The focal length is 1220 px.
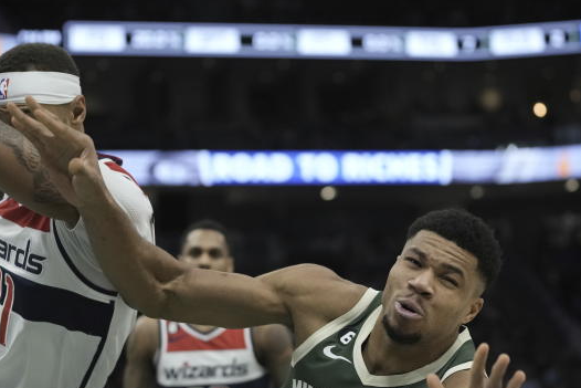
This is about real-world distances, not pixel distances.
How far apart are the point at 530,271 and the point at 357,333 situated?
86.8ft

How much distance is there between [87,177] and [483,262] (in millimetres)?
1382

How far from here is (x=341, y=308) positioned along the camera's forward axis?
424 centimetres

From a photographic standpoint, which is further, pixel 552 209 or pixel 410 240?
pixel 552 209

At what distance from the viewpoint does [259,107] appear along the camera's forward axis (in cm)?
3416

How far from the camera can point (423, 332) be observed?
3.96 metres

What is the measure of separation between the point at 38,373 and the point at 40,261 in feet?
1.22

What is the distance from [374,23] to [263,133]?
16.8 feet

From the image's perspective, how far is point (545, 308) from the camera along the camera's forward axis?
27.8 metres

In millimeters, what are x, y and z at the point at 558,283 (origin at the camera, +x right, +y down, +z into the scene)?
(6348, 2120, 28663)

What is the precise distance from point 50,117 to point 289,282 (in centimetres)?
105

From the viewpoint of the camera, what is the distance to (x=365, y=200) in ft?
107

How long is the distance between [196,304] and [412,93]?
30314 millimetres

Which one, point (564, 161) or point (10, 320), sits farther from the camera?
point (564, 161)

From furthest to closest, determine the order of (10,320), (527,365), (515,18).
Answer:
(515,18) > (527,365) > (10,320)

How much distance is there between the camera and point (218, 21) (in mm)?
28627

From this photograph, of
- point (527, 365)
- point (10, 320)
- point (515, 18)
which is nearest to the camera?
point (10, 320)

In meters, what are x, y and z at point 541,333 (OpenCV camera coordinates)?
(5.60, 3.10, 26.94)

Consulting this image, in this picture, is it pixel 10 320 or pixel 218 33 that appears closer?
pixel 10 320

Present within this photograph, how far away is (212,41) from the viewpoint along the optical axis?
92.9 feet

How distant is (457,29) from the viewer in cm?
2936

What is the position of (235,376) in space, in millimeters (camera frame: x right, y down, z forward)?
(-313, 1043, 6959)

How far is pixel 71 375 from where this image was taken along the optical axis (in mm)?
4122
